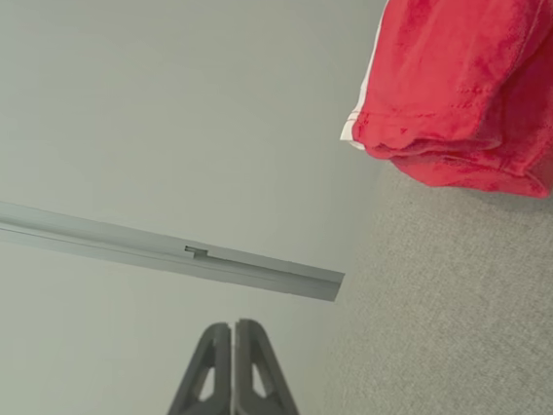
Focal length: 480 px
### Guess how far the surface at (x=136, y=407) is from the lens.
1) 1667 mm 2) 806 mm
2

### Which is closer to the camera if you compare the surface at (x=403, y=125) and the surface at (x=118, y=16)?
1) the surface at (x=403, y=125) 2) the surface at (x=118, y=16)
1

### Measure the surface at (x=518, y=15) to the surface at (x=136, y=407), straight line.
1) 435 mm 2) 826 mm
2

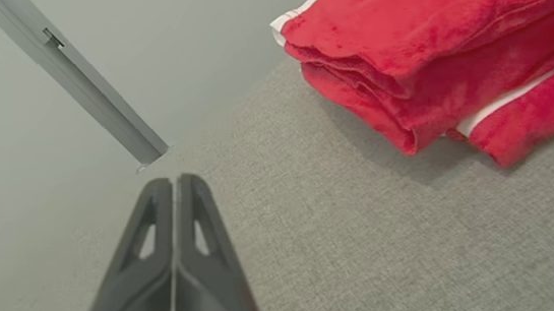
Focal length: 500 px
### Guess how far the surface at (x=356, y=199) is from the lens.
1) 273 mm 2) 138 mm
1

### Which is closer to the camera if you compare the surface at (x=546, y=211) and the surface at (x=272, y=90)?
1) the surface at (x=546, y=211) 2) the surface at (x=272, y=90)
1

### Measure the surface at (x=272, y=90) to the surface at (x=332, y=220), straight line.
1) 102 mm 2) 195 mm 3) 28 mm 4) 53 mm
2

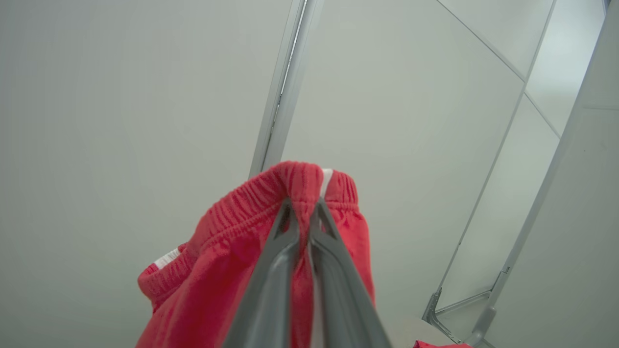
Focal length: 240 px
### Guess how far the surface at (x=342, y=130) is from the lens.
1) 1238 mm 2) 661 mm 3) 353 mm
2

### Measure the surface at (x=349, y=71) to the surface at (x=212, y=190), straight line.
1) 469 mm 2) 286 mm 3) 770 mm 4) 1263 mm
1

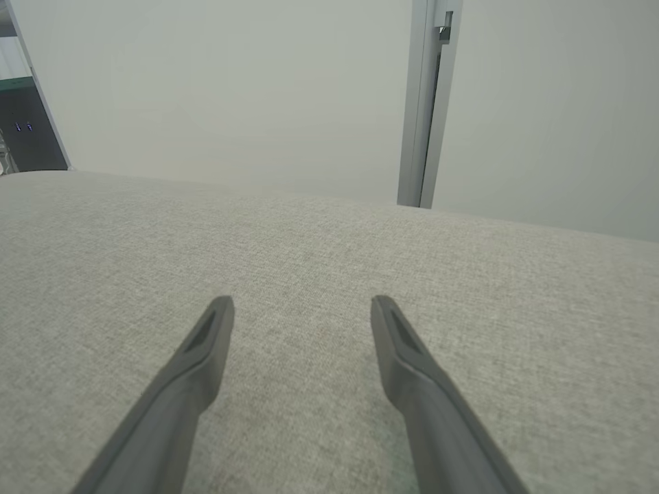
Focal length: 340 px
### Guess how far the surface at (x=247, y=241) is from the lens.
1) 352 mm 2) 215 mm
2

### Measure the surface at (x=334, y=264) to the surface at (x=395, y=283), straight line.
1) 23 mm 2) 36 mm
2

